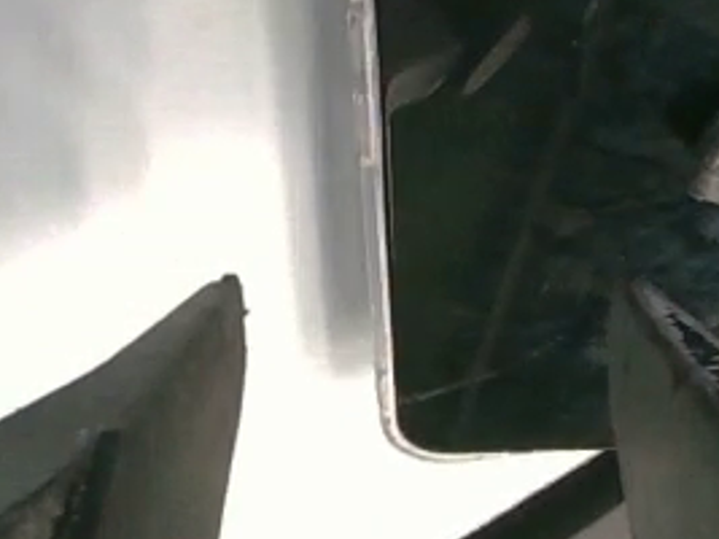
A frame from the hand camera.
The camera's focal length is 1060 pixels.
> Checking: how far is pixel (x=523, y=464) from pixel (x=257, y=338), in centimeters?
roughly 14.5 centimeters
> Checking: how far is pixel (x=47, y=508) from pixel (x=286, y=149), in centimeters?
roughly 10.8 centimeters
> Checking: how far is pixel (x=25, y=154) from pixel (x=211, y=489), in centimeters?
roughly 5.4 centimeters
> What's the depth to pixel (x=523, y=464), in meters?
roughly 0.323 meters
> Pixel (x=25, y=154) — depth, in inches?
roughly 5.8 inches
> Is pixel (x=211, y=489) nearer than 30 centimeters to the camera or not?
yes
